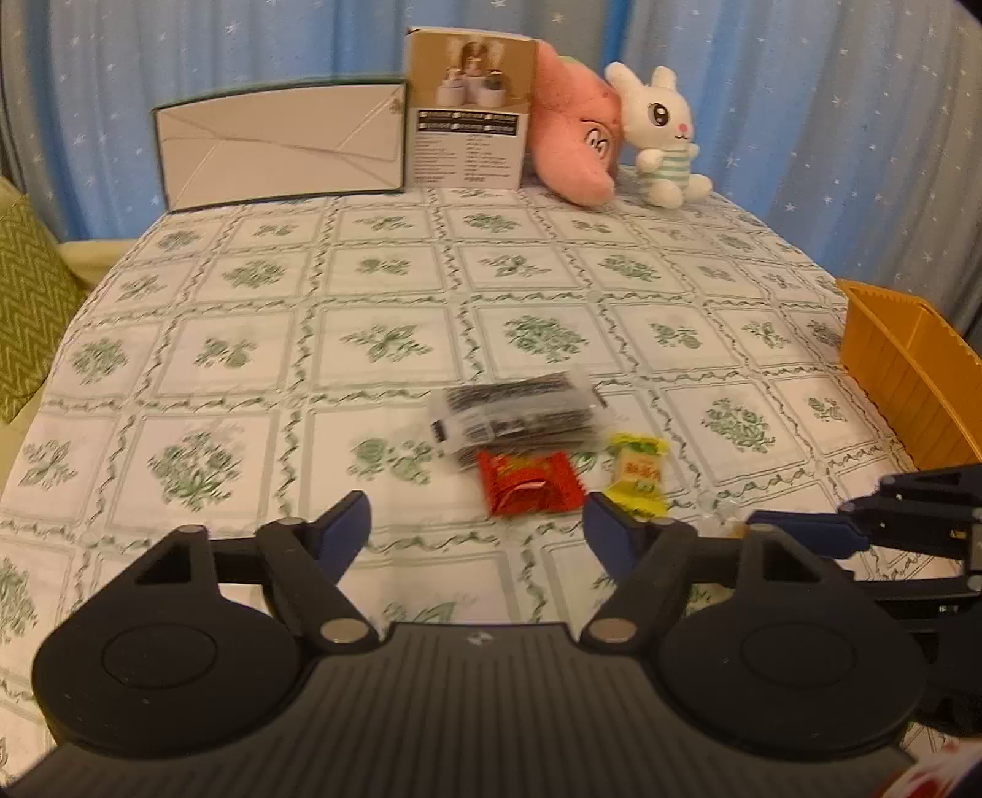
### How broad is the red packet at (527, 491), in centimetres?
2.5

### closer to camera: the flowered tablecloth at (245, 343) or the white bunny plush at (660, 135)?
flowered tablecloth

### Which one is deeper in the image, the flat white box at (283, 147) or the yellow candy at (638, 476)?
flat white box

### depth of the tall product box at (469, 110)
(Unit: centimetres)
42.4

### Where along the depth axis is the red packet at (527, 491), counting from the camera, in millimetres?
186

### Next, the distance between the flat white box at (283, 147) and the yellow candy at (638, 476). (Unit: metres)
0.437

